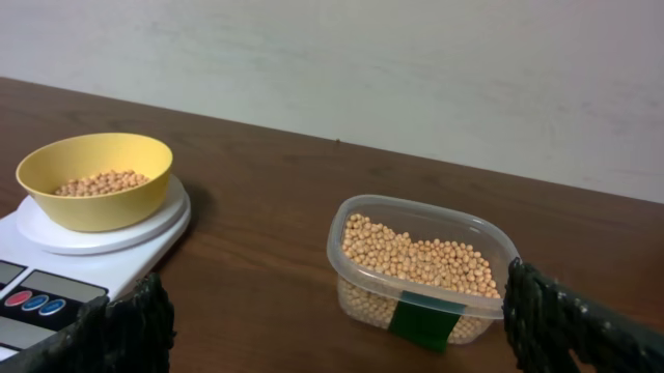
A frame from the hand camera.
lateral move to align with the scale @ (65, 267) (cm; count right as positive): -21.5
fingers to the bowl @ (84, 155) forward along the tool axis (cm): 24.4
the bowl @ (84, 155) side-to-side offset from the gripper axis (cm; use signs: + is right): -24.7
